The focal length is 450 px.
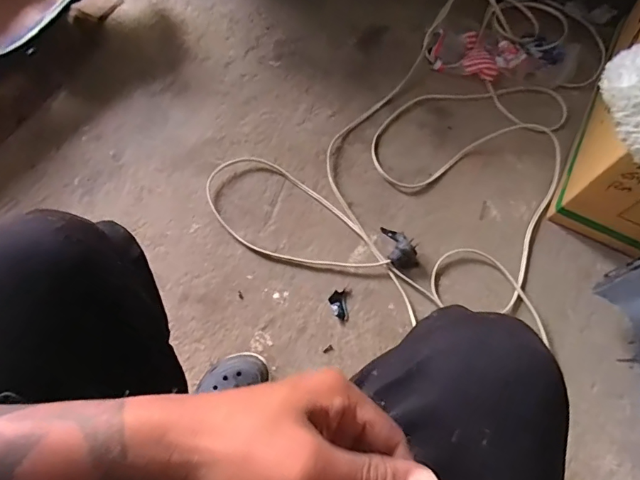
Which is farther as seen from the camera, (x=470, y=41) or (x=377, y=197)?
(x=470, y=41)

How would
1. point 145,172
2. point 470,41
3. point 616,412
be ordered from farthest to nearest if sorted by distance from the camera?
point 470,41
point 145,172
point 616,412

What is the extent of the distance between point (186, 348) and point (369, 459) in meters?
0.537

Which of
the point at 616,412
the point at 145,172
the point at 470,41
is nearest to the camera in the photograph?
the point at 616,412

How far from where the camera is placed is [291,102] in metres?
0.848

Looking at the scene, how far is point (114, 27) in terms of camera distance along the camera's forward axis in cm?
87.0

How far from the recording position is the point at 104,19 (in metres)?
0.867

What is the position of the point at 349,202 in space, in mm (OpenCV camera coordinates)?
(52, -66, 782)

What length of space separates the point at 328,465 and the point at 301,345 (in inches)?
20.17

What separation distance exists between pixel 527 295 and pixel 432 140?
31.9cm

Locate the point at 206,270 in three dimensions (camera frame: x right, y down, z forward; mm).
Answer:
(-186, 50, 733)

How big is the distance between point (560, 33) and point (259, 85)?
0.610 meters

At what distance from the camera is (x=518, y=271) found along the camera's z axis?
2.433 ft

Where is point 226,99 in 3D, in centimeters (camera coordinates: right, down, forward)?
(-17.5, -26.4, 84.5)

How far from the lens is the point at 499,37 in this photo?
0.875m

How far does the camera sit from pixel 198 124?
0.826m

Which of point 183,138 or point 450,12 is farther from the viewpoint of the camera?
point 450,12

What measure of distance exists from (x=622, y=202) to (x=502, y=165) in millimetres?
212

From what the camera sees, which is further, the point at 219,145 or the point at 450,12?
the point at 450,12

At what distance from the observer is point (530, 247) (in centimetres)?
75.8

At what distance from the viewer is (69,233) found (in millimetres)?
311

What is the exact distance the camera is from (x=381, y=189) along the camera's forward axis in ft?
2.593

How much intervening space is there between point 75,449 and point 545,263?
74.0 centimetres
